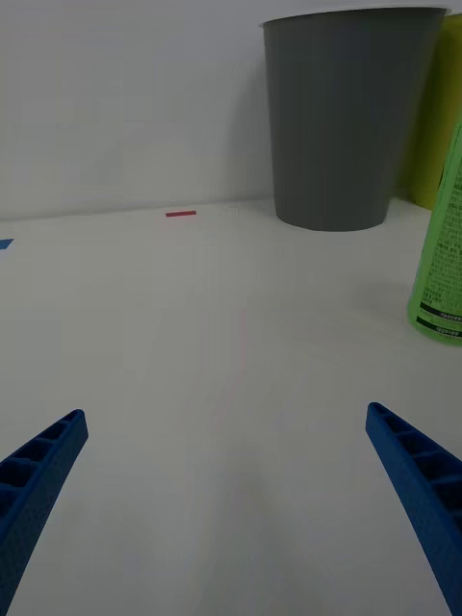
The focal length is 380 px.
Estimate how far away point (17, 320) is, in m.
0.336
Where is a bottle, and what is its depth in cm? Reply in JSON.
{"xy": [440, 250], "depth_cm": 26.0}
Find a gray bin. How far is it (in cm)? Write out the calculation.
Pixel: (341, 115)
Endpoints: (353, 9), (368, 228)
Apparent size = √((368 - 353)² + (228 - 9)²) = 220 px
Real size ≈ 23.3 cm
Distance = focal length · real size / apparent size = 380 · 23.3 / 220 = 40.2 cm
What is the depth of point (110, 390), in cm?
24.9
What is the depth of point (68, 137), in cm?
54.0
